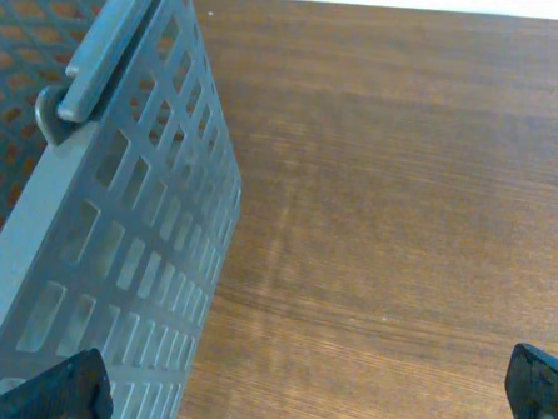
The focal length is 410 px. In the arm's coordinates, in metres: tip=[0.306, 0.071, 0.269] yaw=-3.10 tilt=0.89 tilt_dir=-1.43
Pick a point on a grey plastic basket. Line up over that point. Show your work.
Grey plastic basket: at (99, 274)
Going straight down, the gripper lands at: (349, 401)
Error right in the image ≈ -0.105 m
Error up in the image ≈ 0.047 m
Image right, in the arm's axes = (cos(yaw), sin(yaw)) = (cos(-3.10), sin(-3.10)) = (-0.999, -0.042)
Image up, in the arm's axes = (-sin(yaw), cos(yaw)) = (0.042, -0.999)
Move = error right · image right + error up · image up = -0.105 · (-0.999, -0.042) + 0.047 · (0.042, -0.999) = (0.107, -0.043) m
Target = tip + move = (0.306, 0.071) + (0.107, -0.043) = (0.413, 0.028) m
Distance to move = √(0.107² + (-0.043)²) = 0.115 m
Lined up before the move (within 0.02 m)? 0.115 ≥ 0.02, so no
